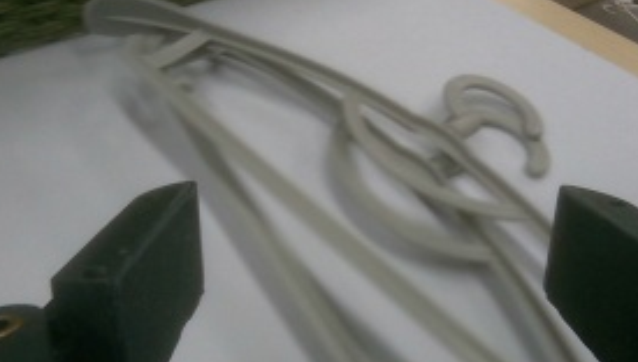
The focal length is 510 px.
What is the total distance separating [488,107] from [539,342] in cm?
16.5

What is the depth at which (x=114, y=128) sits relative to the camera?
286mm

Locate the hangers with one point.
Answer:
(416, 182)

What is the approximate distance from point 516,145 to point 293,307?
0.567ft

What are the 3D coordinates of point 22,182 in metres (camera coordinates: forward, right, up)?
(0.253, -0.148, -0.001)

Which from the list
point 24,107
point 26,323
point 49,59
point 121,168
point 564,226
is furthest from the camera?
point 49,59

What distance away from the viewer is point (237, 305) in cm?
21.6

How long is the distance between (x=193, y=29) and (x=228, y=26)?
2.05 inches

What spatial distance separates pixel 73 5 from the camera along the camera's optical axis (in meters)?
0.332

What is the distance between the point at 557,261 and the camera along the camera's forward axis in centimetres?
9.6

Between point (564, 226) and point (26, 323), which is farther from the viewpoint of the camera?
point (564, 226)

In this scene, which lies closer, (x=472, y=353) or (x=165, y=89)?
(x=472, y=353)

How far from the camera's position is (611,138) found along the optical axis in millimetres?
314

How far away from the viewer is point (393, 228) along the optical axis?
24.5 cm

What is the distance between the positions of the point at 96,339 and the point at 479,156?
25.8 cm

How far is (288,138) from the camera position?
291 millimetres

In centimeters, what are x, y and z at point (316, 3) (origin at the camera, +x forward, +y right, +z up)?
(40.8, -0.2, 14.4)

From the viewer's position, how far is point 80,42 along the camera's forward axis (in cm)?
34.0
